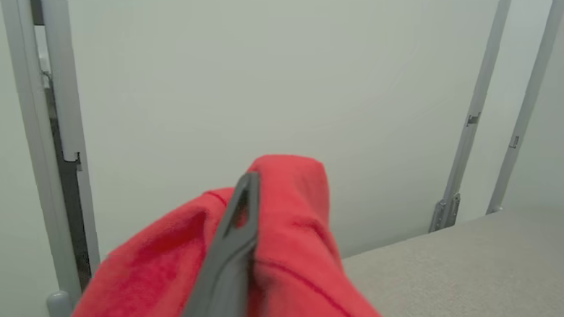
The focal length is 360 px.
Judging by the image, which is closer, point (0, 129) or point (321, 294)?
point (321, 294)

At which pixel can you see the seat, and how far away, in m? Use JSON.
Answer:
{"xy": [528, 313], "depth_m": 0.484}

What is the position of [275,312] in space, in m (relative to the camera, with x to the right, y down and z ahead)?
(-0.001, 0.029, 0.066)

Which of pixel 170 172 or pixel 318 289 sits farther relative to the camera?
pixel 170 172

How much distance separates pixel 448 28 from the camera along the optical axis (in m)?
0.835

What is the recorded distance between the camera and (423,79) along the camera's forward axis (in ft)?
2.821

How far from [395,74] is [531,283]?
484mm

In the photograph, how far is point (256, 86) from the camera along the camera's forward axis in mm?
653

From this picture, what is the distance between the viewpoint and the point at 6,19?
0.438m

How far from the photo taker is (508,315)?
482 millimetres

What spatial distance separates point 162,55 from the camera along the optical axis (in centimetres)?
55.0

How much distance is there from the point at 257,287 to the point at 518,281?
636 millimetres

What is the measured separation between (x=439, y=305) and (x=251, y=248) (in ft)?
1.687

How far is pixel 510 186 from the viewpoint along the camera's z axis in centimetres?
97.9

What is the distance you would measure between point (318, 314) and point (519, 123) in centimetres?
106.4

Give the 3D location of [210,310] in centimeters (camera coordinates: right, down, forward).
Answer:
(-1.3, 2.8, 6.3)

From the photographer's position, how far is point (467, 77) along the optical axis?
3.081 feet

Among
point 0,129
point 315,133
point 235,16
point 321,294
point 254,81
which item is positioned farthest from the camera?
point 315,133

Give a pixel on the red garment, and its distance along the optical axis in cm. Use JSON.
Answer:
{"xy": [312, 313], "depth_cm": 6.4}
